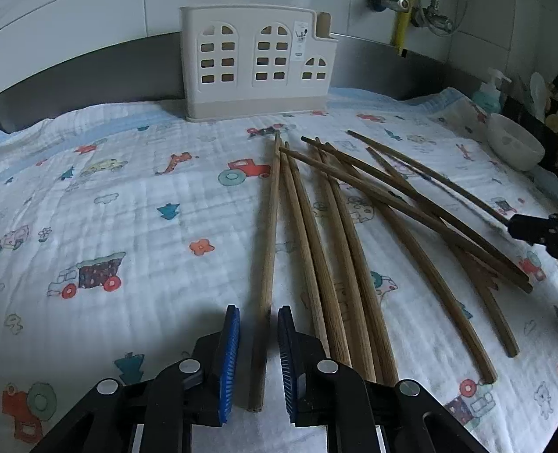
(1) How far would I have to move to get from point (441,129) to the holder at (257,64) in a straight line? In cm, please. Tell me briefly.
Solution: Around 30.8cm, point to point.
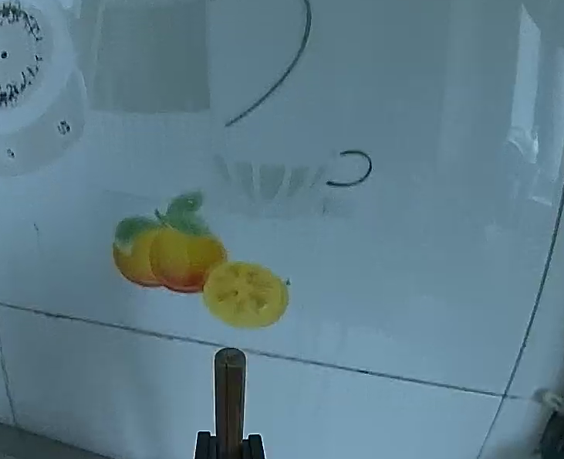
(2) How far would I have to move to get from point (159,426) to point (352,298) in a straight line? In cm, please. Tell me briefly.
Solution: Around 15.1cm, point to point.
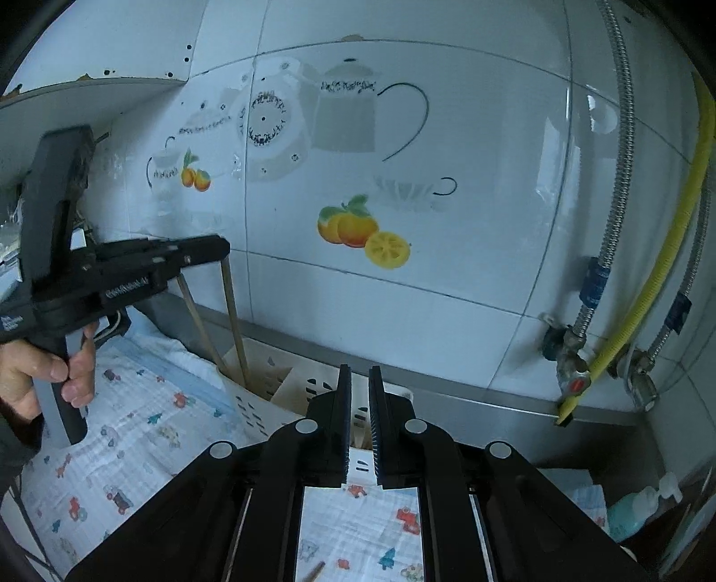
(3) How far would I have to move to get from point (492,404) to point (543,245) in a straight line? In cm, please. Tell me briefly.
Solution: Around 18.8cm, point to point.
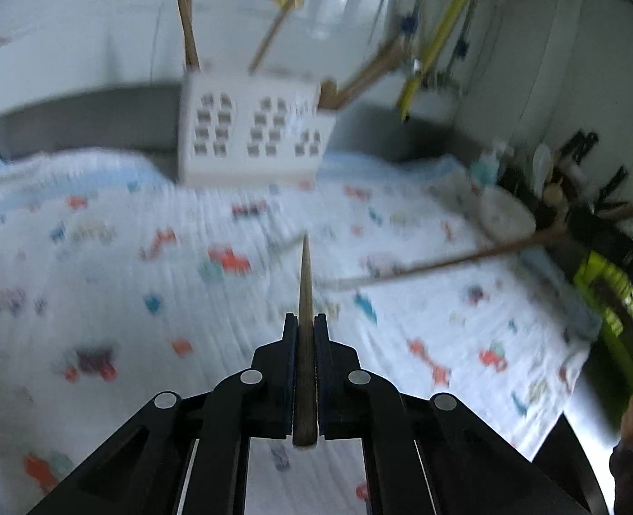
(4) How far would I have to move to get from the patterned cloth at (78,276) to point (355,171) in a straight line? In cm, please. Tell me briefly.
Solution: Around 42.3cm, point to point.
